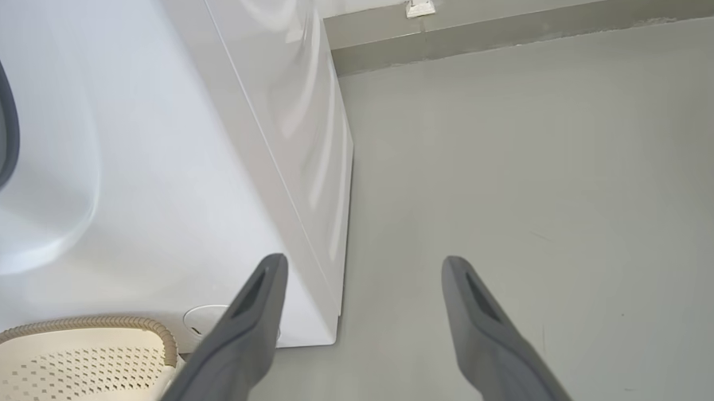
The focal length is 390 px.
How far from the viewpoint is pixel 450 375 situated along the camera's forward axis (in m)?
0.392

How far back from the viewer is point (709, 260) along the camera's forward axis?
1.361 ft

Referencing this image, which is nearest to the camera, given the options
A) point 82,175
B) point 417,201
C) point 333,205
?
point 82,175

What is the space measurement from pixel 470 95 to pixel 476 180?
0.248 metres

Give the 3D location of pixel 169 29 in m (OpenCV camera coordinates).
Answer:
(-0.099, -0.091, 0.202)

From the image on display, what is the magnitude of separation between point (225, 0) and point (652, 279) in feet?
1.605

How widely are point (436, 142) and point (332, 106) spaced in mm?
215

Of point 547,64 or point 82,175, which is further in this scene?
point 547,64

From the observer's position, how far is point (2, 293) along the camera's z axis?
0.388 meters

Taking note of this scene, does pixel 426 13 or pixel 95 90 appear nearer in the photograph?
pixel 95 90

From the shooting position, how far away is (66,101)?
0.247m

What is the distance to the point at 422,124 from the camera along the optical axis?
722 mm

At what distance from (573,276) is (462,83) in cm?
48.4

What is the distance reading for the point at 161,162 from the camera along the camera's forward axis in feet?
0.857

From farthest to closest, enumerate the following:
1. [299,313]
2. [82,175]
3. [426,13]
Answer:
[426,13] → [299,313] → [82,175]

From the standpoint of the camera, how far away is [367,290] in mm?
489

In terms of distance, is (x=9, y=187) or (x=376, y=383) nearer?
(x=9, y=187)

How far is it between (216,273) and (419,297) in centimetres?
23.8

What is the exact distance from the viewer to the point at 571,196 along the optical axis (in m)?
0.522

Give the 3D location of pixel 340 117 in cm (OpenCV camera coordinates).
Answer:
(-2.5, -12.8, 59.9)

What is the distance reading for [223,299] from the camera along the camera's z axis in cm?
37.4

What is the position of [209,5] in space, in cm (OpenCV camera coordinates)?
(-9.1, -12.1, 23.8)

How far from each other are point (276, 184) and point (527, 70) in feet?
2.172
